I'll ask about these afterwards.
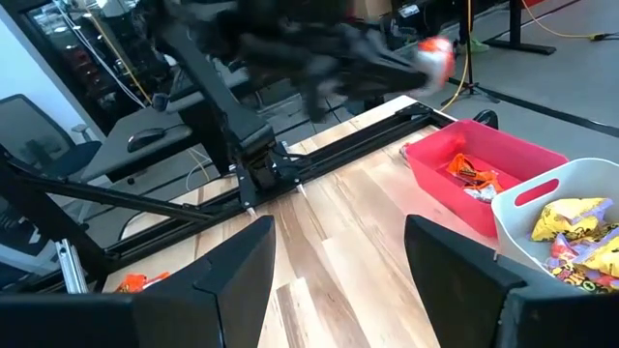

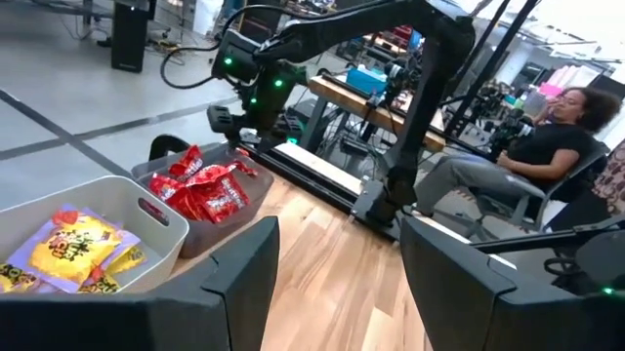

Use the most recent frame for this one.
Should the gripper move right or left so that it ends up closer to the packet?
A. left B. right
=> A.
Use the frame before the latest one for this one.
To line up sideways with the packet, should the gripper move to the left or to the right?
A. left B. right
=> B.
